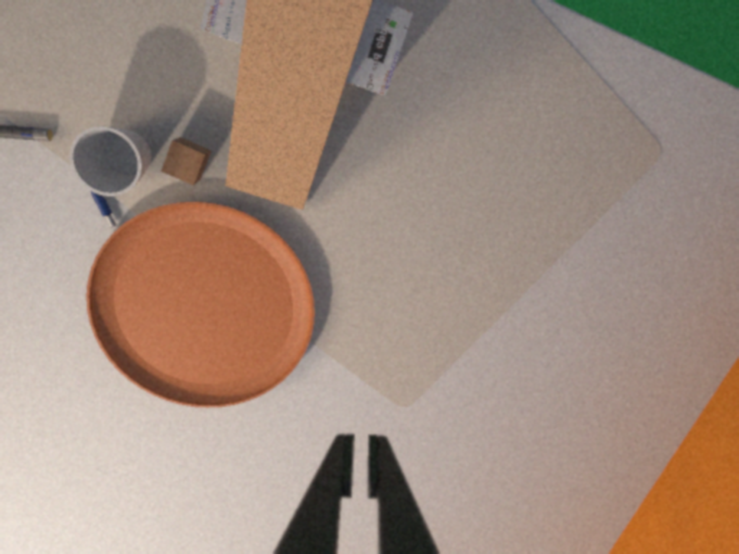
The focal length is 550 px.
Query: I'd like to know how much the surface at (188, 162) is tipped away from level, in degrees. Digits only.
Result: 0
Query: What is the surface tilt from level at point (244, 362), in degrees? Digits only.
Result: 0
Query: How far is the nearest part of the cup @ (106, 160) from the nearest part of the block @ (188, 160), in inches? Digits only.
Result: 0.5
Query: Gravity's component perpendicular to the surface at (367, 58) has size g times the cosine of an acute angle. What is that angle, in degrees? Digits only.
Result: 0
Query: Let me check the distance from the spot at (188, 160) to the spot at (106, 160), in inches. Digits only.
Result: 3.1
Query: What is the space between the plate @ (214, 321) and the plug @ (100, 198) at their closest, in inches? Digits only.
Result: 0.3
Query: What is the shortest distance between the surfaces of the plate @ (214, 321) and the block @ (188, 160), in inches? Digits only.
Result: 0.7
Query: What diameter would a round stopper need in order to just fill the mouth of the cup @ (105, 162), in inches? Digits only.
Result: 1.9
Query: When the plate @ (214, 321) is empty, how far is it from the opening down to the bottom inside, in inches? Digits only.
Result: 0.4
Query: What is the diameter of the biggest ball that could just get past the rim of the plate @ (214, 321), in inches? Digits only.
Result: 7.9
